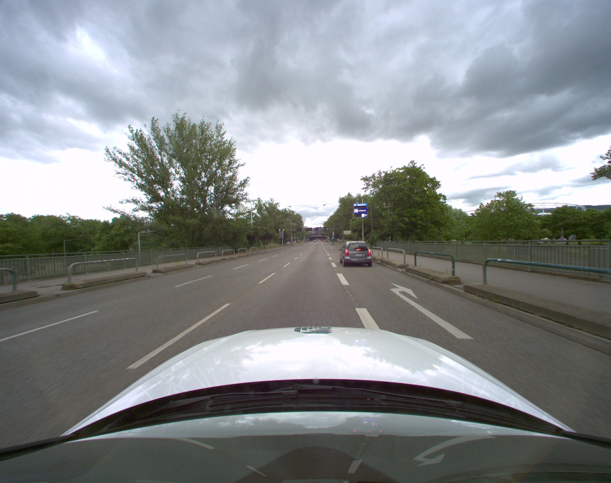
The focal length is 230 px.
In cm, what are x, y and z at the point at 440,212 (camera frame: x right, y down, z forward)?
(1845, -389, 3214)

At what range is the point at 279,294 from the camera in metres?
6.65

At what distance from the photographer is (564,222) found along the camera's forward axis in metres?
64.0

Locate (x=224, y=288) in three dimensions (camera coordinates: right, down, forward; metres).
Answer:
(-2.91, 1.64, 7.80)

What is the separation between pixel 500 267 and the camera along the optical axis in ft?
34.2

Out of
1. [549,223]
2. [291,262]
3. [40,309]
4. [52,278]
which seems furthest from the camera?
[549,223]

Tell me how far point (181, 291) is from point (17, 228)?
49.6 meters

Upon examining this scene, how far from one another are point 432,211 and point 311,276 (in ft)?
86.4

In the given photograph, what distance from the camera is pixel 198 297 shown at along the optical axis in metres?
6.69

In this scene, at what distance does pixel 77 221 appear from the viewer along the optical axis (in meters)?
43.2

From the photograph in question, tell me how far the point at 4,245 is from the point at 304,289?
171ft

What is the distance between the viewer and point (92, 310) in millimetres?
5742

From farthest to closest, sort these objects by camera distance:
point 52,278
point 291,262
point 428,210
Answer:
1. point 428,210
2. point 291,262
3. point 52,278

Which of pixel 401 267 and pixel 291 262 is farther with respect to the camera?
pixel 291 262

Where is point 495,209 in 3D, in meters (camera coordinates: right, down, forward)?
(42.39, -7.02, 52.14)

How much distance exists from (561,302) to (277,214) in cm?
7516

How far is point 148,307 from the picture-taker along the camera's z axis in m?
5.78

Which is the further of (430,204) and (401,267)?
(430,204)

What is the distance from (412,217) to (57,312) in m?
32.7

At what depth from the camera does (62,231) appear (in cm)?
4032

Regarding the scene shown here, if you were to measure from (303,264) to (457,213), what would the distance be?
77.8m

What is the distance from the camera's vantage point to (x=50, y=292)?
7.71 meters

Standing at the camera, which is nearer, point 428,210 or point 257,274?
point 257,274
